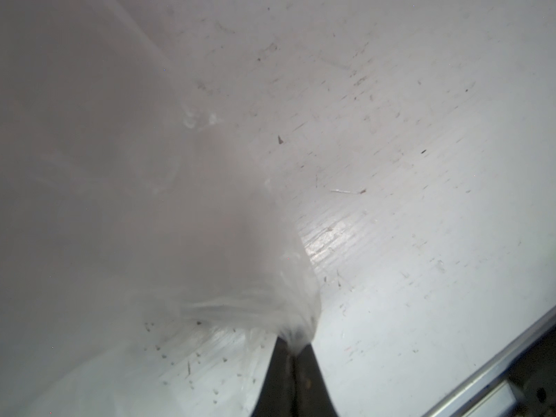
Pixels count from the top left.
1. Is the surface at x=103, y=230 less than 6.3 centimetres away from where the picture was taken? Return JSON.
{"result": false}
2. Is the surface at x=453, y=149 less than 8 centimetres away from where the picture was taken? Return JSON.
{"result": false}
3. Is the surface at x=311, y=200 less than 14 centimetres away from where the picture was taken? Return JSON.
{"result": true}
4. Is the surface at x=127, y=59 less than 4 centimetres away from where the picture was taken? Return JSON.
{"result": false}
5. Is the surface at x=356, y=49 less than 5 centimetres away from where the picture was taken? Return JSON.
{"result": false}
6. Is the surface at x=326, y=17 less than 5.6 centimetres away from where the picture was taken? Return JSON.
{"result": false}
